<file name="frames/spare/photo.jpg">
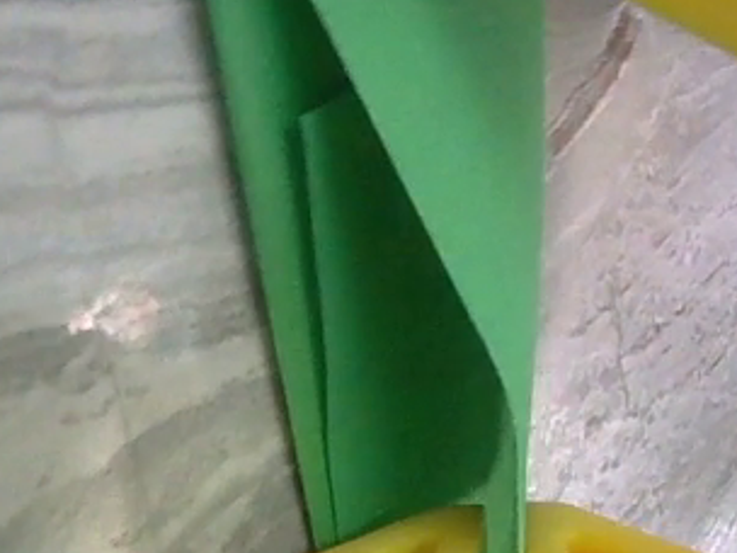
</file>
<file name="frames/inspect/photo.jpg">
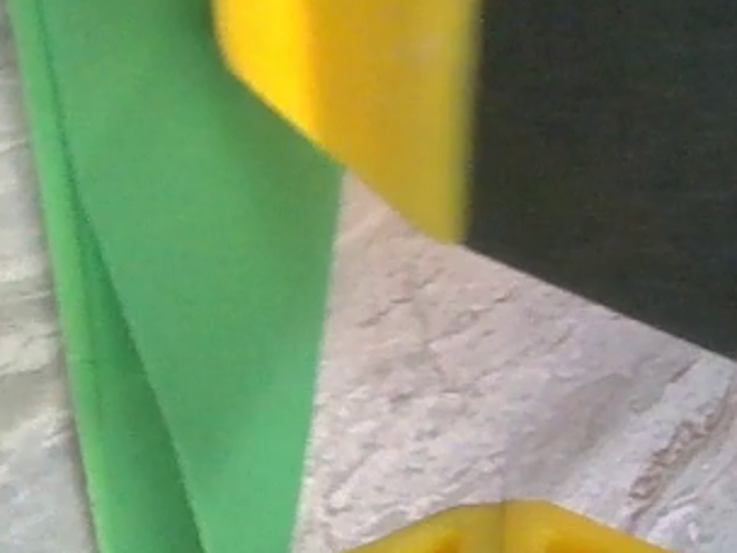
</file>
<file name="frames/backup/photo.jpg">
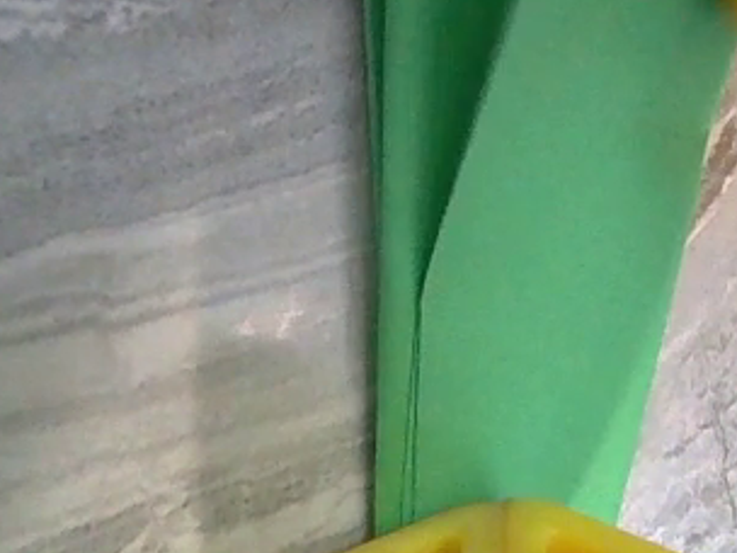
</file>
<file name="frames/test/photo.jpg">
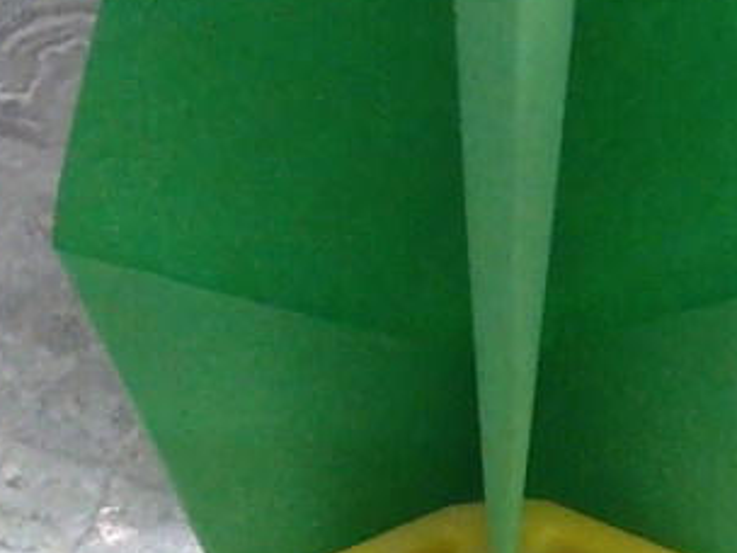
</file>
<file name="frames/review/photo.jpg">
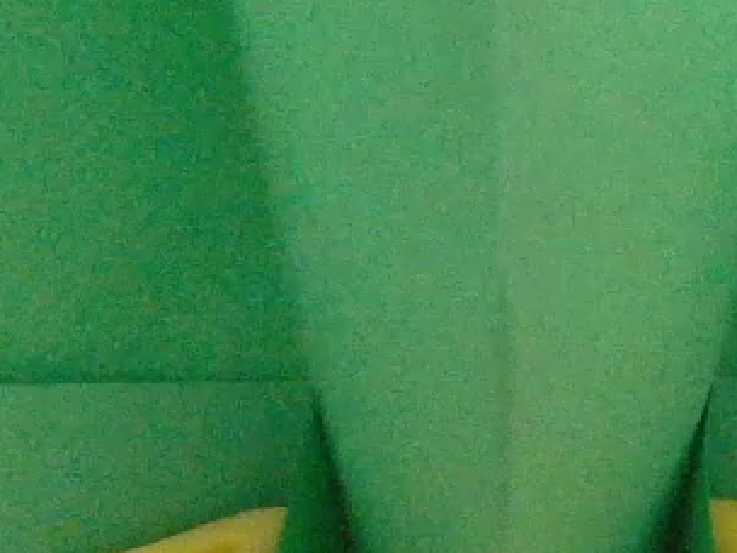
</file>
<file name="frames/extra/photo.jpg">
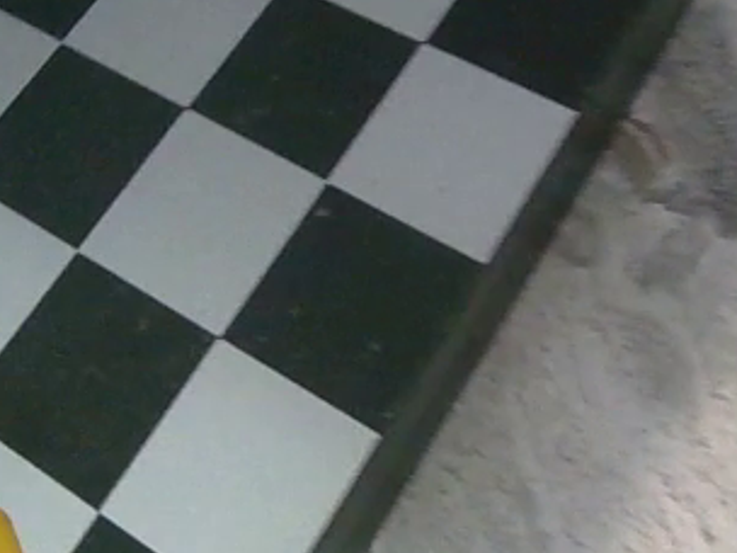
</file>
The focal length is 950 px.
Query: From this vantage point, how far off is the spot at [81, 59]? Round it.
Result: 24 cm
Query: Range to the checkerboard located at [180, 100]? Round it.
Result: 23 cm
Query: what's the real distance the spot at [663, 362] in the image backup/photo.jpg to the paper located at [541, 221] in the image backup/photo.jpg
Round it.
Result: 3 cm
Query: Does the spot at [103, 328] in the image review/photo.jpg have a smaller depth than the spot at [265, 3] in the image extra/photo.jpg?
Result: yes
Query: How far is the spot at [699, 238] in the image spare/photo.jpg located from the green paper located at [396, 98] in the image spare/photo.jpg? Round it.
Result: 8 cm
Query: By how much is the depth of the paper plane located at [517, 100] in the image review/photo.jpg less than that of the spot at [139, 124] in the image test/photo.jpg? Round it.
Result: 4 cm
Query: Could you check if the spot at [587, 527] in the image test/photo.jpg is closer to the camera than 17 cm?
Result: yes
